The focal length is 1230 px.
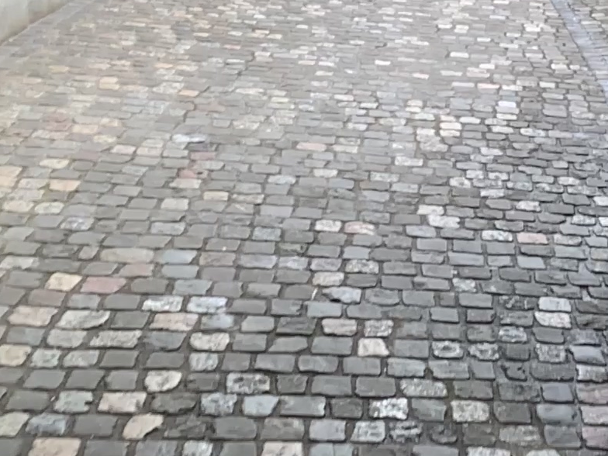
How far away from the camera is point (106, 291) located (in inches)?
132

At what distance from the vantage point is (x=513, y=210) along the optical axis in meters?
4.02

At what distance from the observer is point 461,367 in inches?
118

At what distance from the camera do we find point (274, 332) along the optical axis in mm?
3152

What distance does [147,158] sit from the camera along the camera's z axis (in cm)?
436

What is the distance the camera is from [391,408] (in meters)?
2.81

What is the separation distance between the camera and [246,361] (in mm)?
3003

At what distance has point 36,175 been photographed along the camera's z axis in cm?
415

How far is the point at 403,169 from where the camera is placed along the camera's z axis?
4368mm
